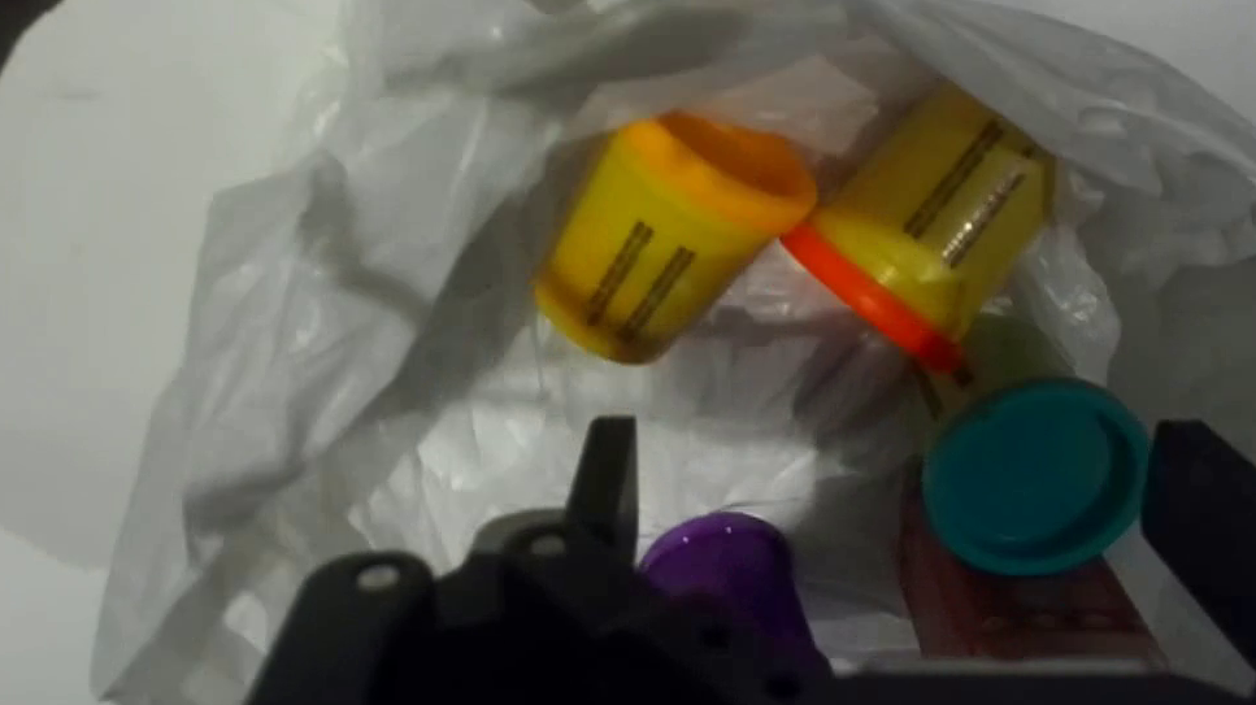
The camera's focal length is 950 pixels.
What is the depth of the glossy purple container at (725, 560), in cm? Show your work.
Real size: about 4.9 cm
Opposite edges: (675, 526), (812, 634)
Apparent size = sqrt((812 - 675)^2 + (634 - 526)^2) = 174 px
Depth = focal length * real size / apparent size = 950 * 4.9 / 174 = 26.8 cm
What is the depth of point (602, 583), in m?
0.107
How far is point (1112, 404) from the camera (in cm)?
20.8
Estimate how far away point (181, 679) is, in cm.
20.6
